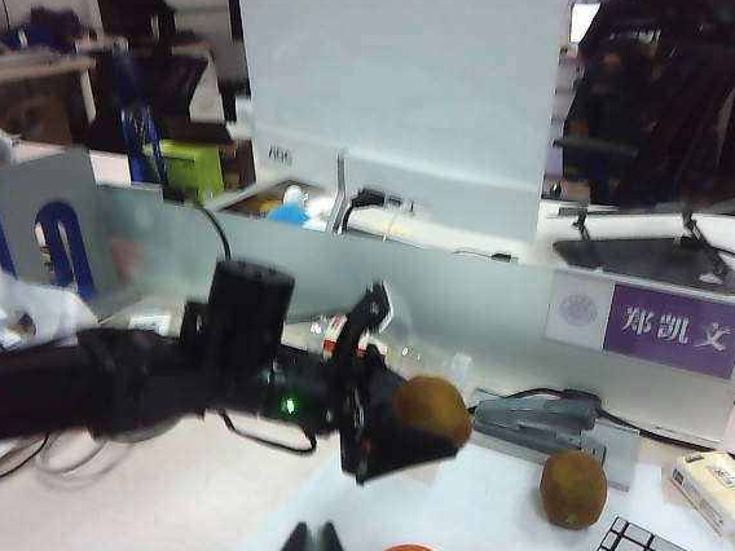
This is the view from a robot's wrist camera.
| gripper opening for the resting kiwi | 2.2 in |
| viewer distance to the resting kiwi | 20.2 in |
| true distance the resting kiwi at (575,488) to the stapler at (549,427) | 3.9 in |
